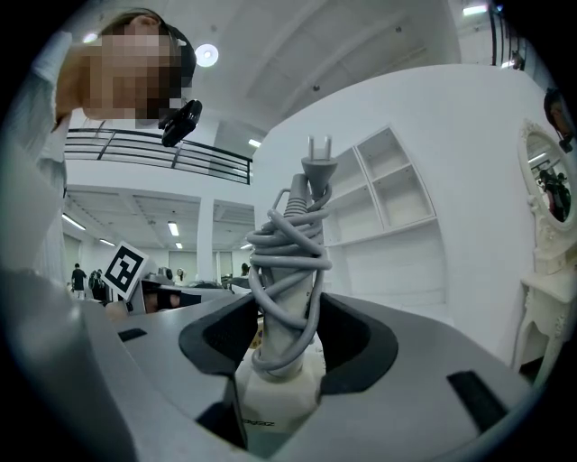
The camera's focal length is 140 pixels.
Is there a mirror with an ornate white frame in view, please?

Yes, on the right

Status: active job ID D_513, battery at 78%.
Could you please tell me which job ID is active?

The active job ID is D_513.

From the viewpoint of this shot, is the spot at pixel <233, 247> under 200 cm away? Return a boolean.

False

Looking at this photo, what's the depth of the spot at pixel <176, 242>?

421.0 cm

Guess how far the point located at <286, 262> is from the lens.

9.0 cm

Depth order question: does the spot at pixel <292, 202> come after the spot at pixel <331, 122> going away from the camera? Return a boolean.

False

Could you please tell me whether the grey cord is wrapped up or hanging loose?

Wrapped up

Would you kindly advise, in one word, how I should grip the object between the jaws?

Gently

